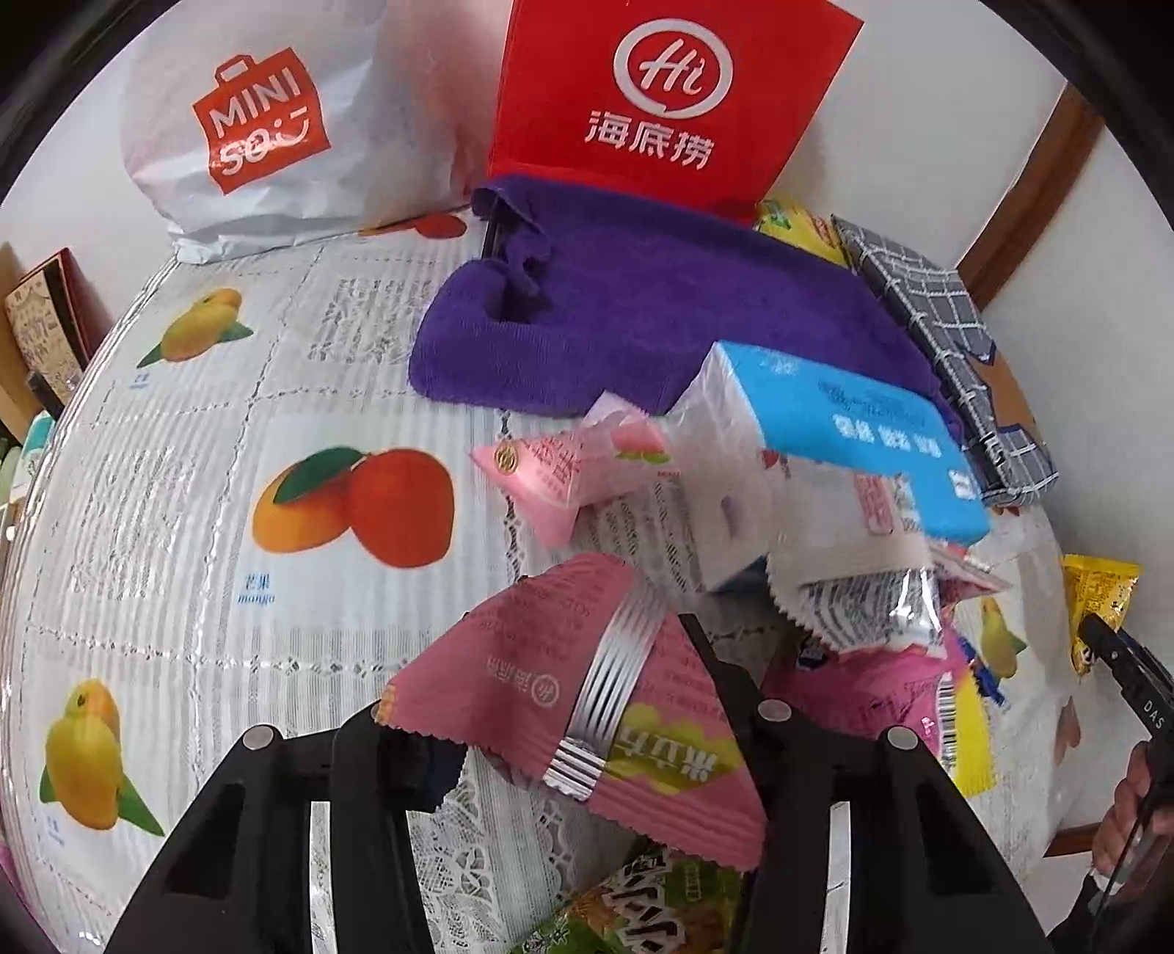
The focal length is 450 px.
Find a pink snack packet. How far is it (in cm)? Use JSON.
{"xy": [617, 452], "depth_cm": 16.0}
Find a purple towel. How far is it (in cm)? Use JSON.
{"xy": [605, 289], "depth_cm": 25.8}
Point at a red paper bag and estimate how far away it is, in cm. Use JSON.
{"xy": [711, 133], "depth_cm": 23.8}
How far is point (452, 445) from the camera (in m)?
0.179
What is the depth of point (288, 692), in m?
0.117
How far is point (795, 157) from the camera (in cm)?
33.3
